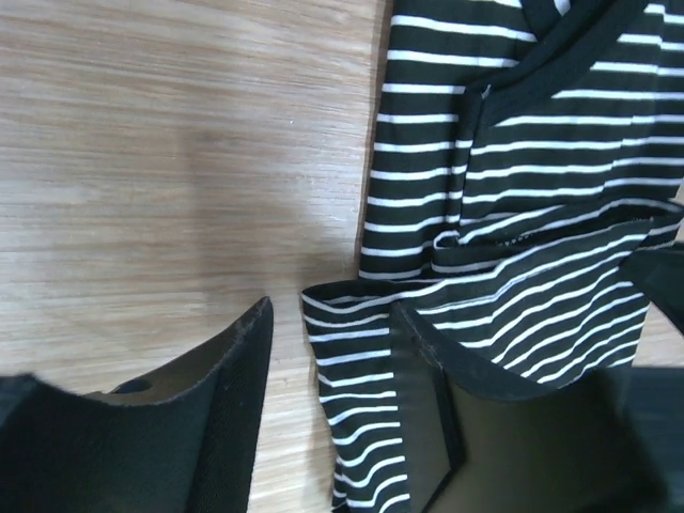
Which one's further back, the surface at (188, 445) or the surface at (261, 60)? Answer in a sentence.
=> Of the surface at (188, 445) and the surface at (261, 60), the camera is farther from the surface at (261, 60).
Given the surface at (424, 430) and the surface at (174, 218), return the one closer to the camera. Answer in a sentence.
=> Between the surface at (424, 430) and the surface at (174, 218), the lens is nearest to the surface at (424, 430).
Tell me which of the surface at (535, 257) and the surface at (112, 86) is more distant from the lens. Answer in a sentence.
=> When the surface at (535, 257) and the surface at (112, 86) are compared by camera distance, the farther is the surface at (535, 257).
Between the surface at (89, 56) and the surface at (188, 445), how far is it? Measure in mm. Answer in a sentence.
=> The surface at (188, 445) and the surface at (89, 56) sit about 102 millimetres from each other.
